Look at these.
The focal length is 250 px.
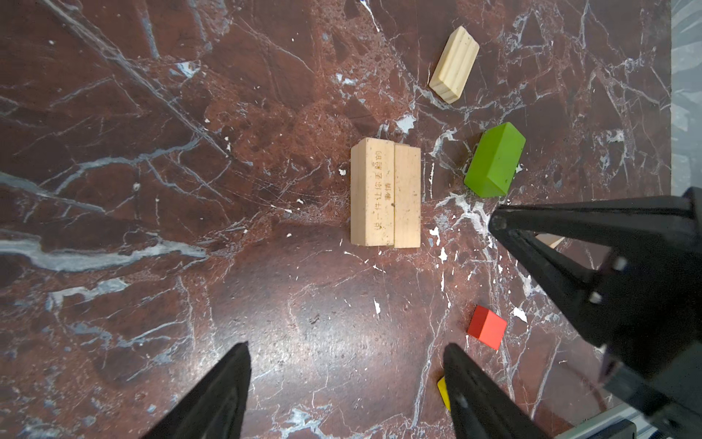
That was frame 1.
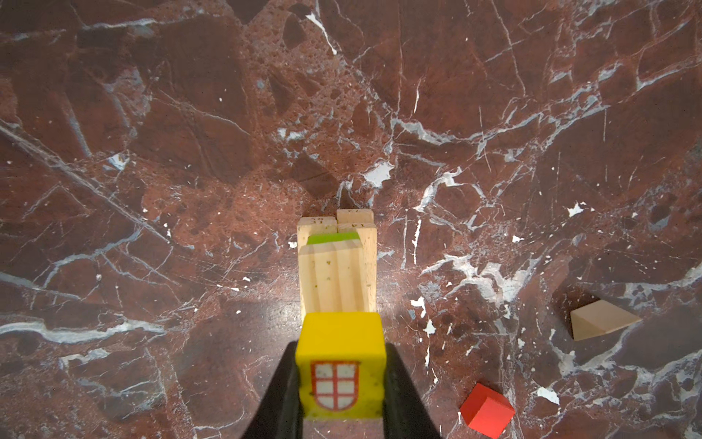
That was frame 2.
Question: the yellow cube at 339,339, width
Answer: 2.8 cm

